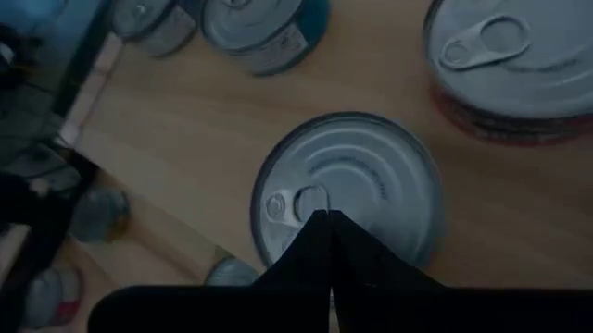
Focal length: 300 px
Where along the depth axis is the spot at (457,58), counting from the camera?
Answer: The camera is separated from the spot at (457,58) by 129 millimetres.
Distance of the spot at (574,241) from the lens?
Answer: The spot at (574,241) appears at a camera distance of 120 millimetres.
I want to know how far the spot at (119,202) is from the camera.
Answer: From the lens, the spot at (119,202) is about 451 millimetres away.
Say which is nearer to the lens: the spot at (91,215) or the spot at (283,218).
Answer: Looking at the spot at (91,215) and the spot at (283,218), the camera sits closer to the spot at (283,218).
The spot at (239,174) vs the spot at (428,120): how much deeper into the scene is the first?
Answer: Seen from the camera, the spot at (239,174) lies further off than the spot at (428,120) by about 44 millimetres.
